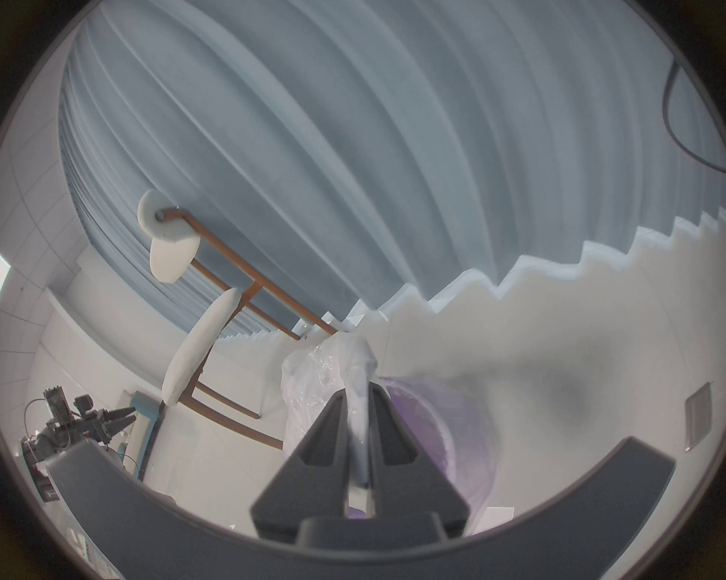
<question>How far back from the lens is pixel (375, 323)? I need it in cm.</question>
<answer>about 71.3 cm</answer>
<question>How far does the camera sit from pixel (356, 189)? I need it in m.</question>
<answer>about 0.374 m</answer>
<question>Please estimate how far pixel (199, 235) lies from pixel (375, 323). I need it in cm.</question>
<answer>about 63.4 cm</answer>
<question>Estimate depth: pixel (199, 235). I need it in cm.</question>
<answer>about 42.9 cm</answer>
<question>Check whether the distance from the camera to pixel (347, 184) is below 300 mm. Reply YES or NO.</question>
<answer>NO</answer>
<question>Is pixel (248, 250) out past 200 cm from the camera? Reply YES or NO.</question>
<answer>NO</answer>
